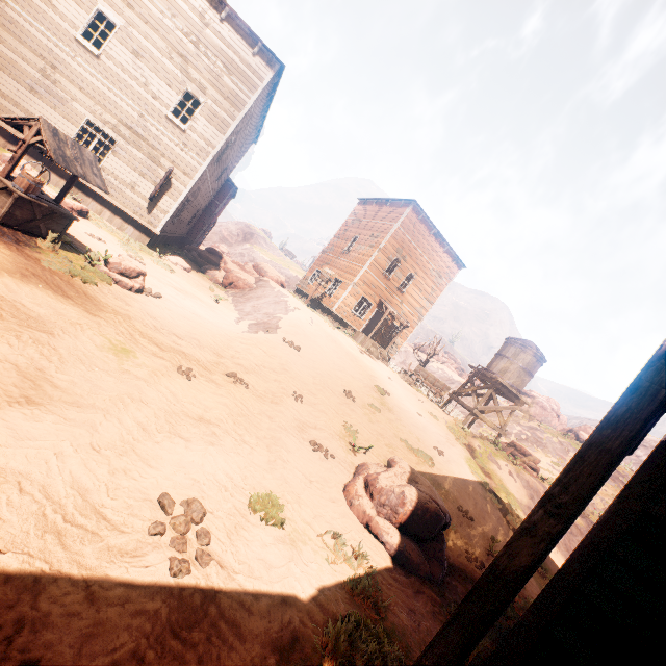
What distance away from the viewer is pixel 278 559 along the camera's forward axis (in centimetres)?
390

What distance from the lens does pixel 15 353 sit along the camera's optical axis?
391cm

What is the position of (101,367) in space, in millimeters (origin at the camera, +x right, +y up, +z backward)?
(-3422, -515, -4922)

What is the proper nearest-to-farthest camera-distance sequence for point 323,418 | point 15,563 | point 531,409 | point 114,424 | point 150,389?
point 15,563, point 114,424, point 150,389, point 323,418, point 531,409

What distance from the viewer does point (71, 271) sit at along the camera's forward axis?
730cm

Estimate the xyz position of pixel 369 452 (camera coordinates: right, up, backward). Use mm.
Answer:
(1079, -3480, -9727)

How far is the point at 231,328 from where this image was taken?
1292 centimetres

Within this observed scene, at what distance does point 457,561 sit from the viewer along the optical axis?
783cm

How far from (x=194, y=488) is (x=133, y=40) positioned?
19.1 meters

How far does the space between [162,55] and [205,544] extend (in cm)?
1949

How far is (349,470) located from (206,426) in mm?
4001

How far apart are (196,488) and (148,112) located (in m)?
17.6

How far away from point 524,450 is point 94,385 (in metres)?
23.6

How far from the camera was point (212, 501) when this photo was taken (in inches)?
158

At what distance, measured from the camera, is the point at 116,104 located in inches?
580

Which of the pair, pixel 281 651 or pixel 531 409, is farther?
pixel 531 409

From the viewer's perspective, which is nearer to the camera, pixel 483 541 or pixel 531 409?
pixel 483 541

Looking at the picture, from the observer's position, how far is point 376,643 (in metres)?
3.60

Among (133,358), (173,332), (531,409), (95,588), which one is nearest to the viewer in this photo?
(95,588)

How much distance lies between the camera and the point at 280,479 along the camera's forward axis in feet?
18.6

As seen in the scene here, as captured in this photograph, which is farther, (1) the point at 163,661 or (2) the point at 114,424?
(2) the point at 114,424

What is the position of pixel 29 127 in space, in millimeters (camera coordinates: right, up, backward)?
(-6594, 4467, -7238)

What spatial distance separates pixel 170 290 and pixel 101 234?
148 inches
